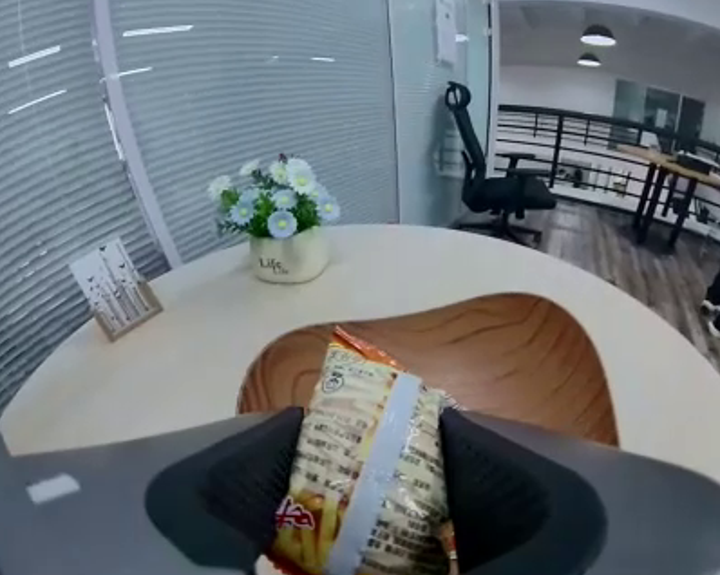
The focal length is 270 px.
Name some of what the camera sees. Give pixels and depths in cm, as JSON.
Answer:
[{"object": "yellow snack packet", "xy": [366, 481], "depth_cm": 7.5}, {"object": "brown wooden bowl", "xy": [536, 355], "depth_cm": 19.1}]

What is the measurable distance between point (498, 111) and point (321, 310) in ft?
11.371

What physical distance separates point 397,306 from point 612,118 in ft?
11.576

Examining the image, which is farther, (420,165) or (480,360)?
(420,165)

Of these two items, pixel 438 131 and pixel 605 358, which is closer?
pixel 605 358

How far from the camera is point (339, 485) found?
0.075m

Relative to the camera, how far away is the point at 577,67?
2074 mm

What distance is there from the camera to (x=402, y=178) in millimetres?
1391

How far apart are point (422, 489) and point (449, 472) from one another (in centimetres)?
1.2

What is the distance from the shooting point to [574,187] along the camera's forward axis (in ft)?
8.266

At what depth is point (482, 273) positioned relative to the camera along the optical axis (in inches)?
15.10

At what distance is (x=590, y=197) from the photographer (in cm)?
237.7

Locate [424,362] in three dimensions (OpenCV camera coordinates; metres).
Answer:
(0.055, 0.066, 0.229)

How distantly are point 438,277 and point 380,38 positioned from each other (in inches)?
46.04

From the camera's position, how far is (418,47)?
3.690ft

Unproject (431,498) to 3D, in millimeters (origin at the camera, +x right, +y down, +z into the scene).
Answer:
(23, 70, 76)

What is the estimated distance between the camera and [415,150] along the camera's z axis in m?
1.408

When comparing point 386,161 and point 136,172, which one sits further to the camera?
point 386,161
